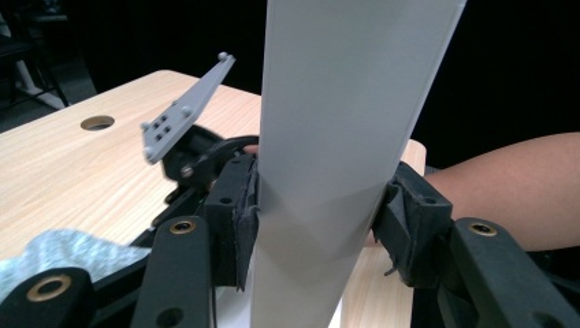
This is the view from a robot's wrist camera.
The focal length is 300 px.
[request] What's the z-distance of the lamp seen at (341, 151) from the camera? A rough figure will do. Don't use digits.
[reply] Eighty-three millimetres
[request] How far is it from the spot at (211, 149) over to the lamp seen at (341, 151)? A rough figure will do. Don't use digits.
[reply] One hundred twenty-five millimetres
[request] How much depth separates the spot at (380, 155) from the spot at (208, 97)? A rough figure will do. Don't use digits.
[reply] One hundred nine millimetres
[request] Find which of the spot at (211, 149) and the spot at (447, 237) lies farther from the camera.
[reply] The spot at (211, 149)
